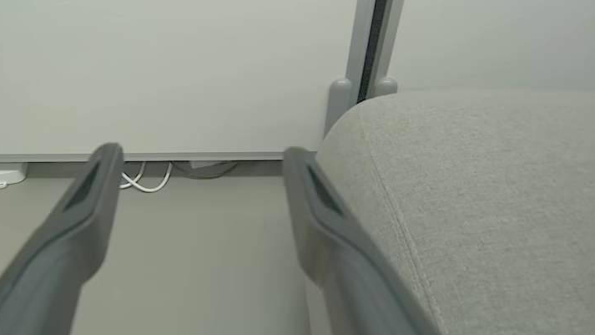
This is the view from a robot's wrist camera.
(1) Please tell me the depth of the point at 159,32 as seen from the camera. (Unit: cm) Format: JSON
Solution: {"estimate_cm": 65.6}
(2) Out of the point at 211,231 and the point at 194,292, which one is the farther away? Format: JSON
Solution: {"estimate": "point at 211,231"}
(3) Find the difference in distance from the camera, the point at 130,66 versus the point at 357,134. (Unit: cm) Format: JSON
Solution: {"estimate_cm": 22.7}
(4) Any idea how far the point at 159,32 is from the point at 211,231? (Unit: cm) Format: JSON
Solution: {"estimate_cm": 37.5}
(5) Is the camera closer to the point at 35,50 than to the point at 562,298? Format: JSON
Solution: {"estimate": false}
